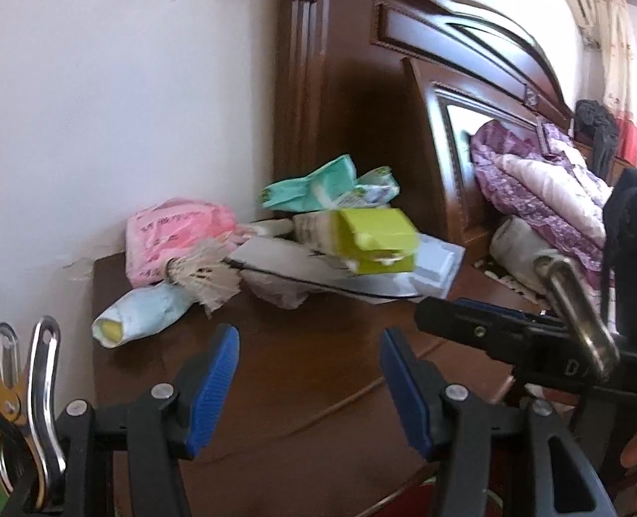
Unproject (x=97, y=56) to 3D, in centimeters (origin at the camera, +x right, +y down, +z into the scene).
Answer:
(-26.3, -24.2, 23.1)

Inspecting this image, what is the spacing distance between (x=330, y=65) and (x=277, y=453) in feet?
1.555

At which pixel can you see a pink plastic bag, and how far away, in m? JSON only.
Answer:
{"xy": [169, 236], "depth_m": 0.317}

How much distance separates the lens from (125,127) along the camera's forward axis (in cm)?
30.1

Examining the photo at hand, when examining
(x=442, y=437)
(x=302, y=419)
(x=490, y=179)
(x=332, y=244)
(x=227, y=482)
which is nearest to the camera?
(x=442, y=437)

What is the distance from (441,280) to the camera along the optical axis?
305mm

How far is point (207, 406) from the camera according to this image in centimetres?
7.7

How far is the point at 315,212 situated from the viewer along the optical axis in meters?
0.300

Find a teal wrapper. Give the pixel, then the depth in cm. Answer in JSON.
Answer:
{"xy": [320, 185], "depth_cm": 31.9}

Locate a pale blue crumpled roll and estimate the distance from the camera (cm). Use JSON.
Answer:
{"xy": [143, 316], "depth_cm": 22.9}

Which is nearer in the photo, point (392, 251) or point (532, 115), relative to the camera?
point (392, 251)

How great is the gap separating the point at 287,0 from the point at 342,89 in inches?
6.65

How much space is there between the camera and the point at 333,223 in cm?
24.0

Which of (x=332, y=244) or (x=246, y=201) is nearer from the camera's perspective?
(x=332, y=244)

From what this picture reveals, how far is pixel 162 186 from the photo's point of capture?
14.52 inches

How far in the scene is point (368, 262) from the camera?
0.705 ft

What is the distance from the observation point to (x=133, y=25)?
0.238m

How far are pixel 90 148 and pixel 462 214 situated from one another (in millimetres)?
548

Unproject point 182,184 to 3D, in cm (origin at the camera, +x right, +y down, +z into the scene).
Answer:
(-18.8, -10.2, 38.5)

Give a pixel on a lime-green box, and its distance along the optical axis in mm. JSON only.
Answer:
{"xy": [376, 239], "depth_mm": 205}

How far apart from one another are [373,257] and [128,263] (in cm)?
26.8
